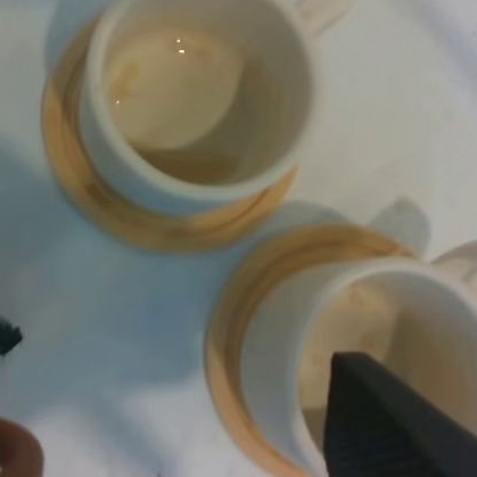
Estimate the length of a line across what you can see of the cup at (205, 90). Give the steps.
Physical size ≈ 5.4 cm
Endpoints: (84, 76), (317, 104)
Apparent size = √((317 − 84)² + (104 − 76)²) = 235 px
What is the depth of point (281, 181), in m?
0.196
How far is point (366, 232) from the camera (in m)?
0.198
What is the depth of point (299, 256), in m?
0.193
